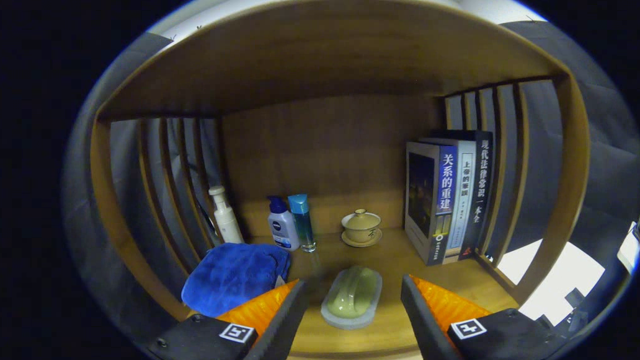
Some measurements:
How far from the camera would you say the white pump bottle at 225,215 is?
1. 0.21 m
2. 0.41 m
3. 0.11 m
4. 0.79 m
2. 0.41 m
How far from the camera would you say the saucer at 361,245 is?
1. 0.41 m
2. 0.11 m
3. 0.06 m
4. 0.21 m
1. 0.41 m
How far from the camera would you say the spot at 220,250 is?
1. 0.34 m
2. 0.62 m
1. 0.34 m
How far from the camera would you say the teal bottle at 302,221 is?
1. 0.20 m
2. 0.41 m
2. 0.41 m
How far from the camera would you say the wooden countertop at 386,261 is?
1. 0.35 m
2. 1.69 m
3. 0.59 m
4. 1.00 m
1. 0.35 m
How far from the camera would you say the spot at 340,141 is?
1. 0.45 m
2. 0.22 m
1. 0.45 m
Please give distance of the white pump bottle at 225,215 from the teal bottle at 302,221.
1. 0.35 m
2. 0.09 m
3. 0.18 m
3. 0.18 m
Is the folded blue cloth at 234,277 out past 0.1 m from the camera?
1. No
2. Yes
2. Yes
